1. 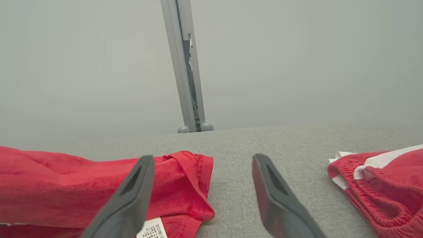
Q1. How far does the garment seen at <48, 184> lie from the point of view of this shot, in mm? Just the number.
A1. 166

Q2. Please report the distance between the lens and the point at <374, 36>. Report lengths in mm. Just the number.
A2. 642

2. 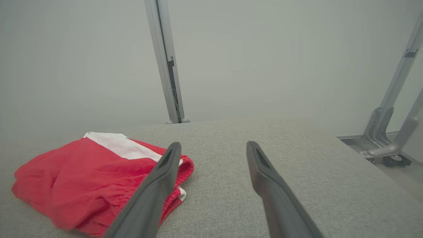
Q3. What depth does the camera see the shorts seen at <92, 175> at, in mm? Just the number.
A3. 206

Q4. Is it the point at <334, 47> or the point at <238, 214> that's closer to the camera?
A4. point at <238, 214>

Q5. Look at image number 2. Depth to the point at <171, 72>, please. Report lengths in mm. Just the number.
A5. 650

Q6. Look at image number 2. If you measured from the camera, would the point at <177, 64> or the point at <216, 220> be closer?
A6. point at <216, 220>

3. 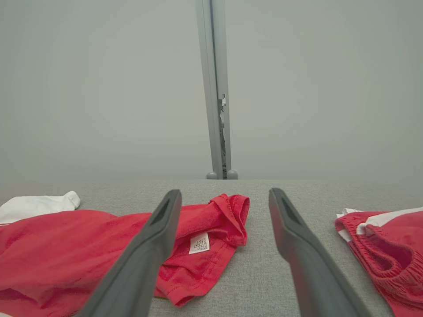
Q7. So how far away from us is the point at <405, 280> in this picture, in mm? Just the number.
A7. 174

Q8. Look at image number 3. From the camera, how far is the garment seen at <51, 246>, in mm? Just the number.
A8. 255

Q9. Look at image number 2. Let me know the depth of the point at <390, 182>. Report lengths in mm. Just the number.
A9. 225

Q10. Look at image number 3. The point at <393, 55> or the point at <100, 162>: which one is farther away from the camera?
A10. point at <100, 162>

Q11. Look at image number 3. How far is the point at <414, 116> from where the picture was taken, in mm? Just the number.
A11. 605

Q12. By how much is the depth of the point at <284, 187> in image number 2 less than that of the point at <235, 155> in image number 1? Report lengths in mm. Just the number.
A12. 290

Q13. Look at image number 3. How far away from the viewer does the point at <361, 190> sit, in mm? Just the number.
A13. 394

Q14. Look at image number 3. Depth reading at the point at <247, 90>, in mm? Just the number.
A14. 666

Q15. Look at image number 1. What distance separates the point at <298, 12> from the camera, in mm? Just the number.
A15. 627

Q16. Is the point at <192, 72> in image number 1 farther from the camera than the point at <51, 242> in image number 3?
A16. yes

